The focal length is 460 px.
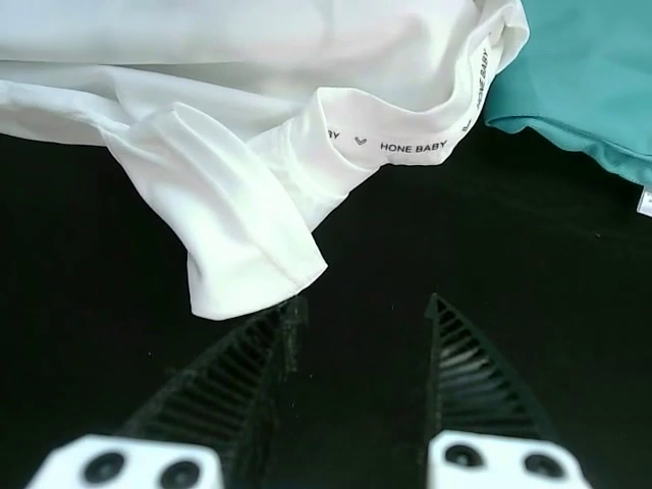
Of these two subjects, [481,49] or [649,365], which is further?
[649,365]

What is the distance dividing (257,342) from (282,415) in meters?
0.146

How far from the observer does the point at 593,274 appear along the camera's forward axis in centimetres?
25.5

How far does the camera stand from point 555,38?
229 mm

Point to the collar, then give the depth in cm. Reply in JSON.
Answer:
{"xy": [409, 132], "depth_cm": 18.4}

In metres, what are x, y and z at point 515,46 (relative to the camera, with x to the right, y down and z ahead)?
(0.084, -0.082, 0.200)

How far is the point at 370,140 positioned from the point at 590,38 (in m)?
0.141

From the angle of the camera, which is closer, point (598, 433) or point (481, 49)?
point (481, 49)

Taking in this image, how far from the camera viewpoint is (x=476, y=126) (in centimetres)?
24.4

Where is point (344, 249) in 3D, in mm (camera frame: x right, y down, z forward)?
(13, 6, 241)

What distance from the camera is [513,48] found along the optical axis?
7.90 inches

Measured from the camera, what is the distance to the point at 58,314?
228 mm

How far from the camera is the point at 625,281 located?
0.257 m

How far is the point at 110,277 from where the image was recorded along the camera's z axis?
23.0 cm

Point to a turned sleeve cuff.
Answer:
(255, 269)

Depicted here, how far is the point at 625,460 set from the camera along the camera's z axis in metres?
0.264

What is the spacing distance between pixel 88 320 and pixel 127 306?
2.0 centimetres

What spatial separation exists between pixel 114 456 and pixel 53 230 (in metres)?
0.185
